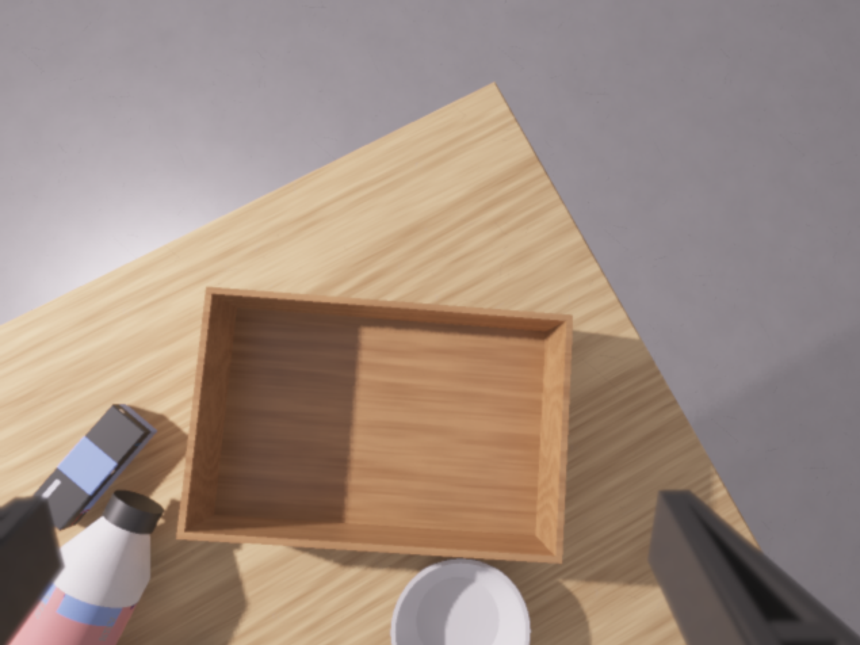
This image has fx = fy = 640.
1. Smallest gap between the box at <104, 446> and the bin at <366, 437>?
3.8 cm
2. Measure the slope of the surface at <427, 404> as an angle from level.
0 deg
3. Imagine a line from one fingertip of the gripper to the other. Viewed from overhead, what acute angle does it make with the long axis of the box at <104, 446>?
50 deg
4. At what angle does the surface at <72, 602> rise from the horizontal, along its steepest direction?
2 deg
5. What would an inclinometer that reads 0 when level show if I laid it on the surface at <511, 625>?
49 deg
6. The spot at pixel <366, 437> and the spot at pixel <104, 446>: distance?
15.5 cm
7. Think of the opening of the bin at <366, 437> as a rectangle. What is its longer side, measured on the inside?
20.0 cm
